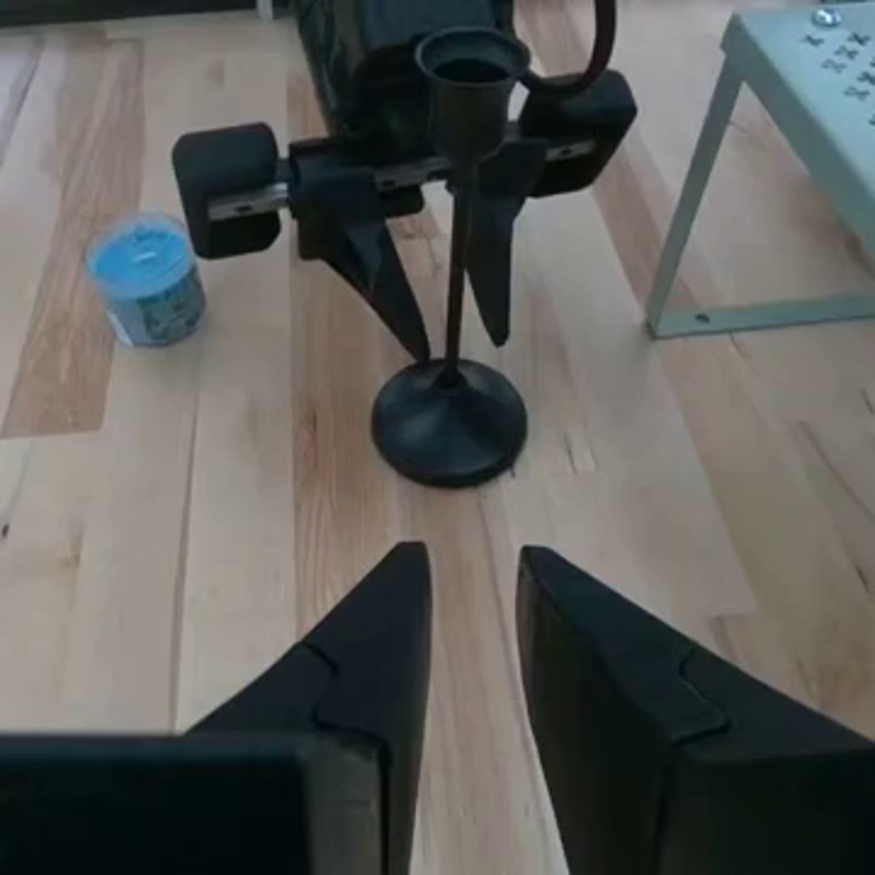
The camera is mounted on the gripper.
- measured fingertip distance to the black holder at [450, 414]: 23.0 cm.
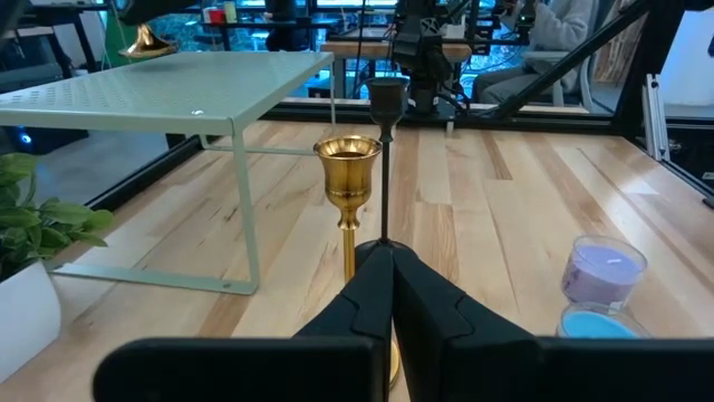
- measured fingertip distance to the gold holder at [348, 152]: 8.9 cm.
